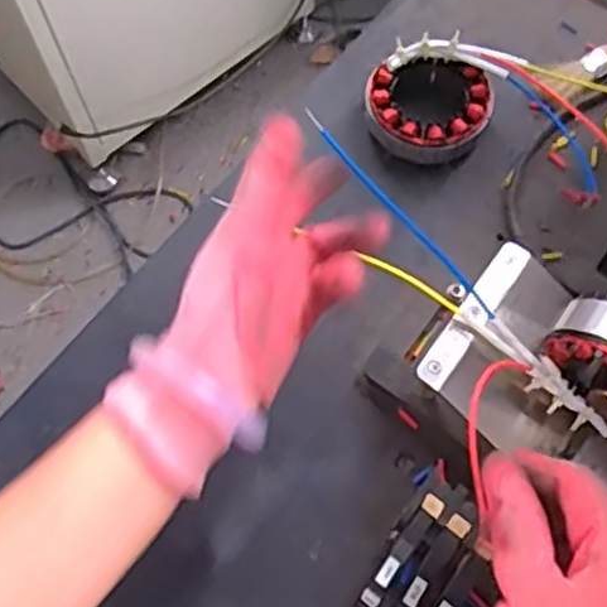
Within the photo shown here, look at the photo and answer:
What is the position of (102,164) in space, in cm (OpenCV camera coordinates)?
(-37.2, -25.8, 145.1)

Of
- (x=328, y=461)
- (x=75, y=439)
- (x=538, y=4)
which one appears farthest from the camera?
(x=538, y=4)

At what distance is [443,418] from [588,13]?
0.36m

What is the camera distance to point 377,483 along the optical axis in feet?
1.62

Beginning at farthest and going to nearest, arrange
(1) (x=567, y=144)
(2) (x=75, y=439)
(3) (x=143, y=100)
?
(3) (x=143, y=100), (1) (x=567, y=144), (2) (x=75, y=439)

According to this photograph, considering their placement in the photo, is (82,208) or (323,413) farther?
(82,208)

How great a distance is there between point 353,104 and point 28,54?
3.305ft

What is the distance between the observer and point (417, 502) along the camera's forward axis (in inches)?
18.05

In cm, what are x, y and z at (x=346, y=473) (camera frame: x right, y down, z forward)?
(2.5, 9.8, 49.8)

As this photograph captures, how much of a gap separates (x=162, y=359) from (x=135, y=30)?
103.2 centimetres

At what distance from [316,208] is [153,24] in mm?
958

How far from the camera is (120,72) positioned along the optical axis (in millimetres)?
1277

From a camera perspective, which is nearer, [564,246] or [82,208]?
[564,246]

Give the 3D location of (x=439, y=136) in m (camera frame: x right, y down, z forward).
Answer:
(0.094, -0.115, 0.539)

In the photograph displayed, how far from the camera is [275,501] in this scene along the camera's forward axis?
1.618 feet

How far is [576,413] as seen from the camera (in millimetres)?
466

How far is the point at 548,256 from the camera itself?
0.53m

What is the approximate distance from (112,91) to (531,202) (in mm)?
924

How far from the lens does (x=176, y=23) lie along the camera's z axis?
1.28 metres

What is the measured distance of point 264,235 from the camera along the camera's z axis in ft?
1.13

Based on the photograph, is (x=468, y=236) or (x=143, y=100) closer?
(x=468, y=236)

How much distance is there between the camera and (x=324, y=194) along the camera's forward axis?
0.43 m

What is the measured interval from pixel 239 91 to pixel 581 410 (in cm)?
117.8
